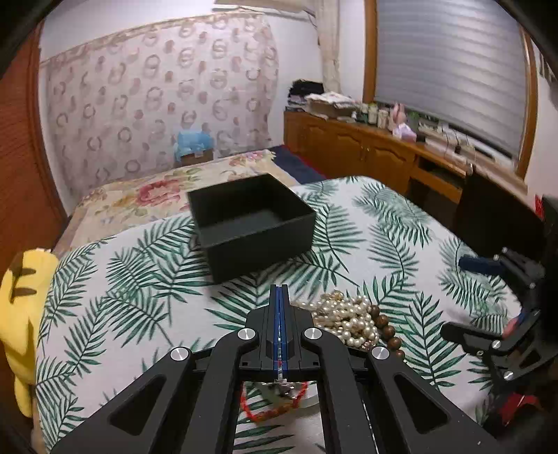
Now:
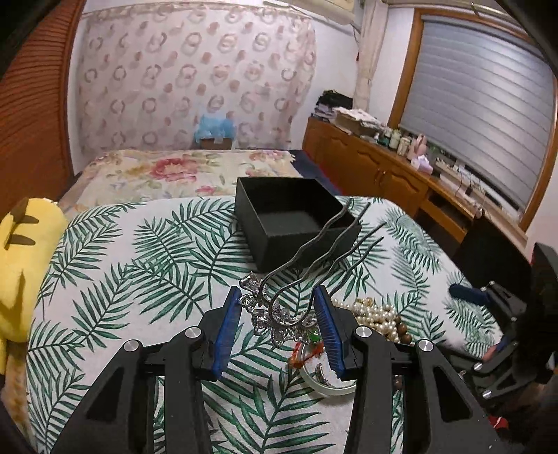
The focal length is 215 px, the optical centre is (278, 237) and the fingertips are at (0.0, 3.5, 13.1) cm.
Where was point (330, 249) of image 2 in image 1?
[285, 245]
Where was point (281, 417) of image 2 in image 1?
[238, 442]
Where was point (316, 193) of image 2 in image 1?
[275, 188]
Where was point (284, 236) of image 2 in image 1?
[222, 244]
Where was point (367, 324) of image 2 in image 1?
[332, 323]
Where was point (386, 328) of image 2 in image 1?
[356, 325]
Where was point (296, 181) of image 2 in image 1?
[252, 180]
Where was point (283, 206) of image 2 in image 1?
[242, 210]
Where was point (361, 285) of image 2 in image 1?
[331, 277]
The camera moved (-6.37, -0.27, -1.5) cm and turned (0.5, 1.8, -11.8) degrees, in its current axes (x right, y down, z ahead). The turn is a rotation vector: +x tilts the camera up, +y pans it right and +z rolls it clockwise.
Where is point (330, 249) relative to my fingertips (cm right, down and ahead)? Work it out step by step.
In image 1: (285, 245)
Lens distortion: small
With the camera's turn undone = (285, 245) rotated by (-0.5, -1.8, 11.8) degrees = (276, 247)
Disparity in x = 276 - 330 = -54 px
Pixels from centre = 276 - 278 = -2 px
Depth = (focal length * move right - pixels from centre * move ahead) / disparity = (215 * (-6.37) - (-2) * (-1.5)) / (-54) = (-1369.55 - 3) / (-54) = -1372.55 / (-54) = 25.4 cm
Right of the camera = (x - centre x) * depth / focal length = (330 - 278) * 25.4 / 215 = 6.1 cm
Down from the camera = (y - centre y) * depth / focal length = (249 - 237) * 25.4 / 215 = 1.4 cm
From the fingertips = (right, down, depth) - fingertips = (6.1, 1.4, 25.4) - (0.0, 3.5, 13.1) = (6.1, -2.1, 12.3) cm
Is that point where the fingertips would close? no
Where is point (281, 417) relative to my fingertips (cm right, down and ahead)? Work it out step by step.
In image 1: (238, 442)
Lens distortion: too large to triangulate
Depth: about 12.5 cm
Right of the camera: about 0.2 cm
Down from the camera: about 14.0 cm
From the fingertips = (right, down, depth) - fingertips = (0.2, 14.0, 12.5) - (0.0, 3.5, 13.1) = (0.2, 10.5, -0.6) cm
Is that point where the fingertips would close? no
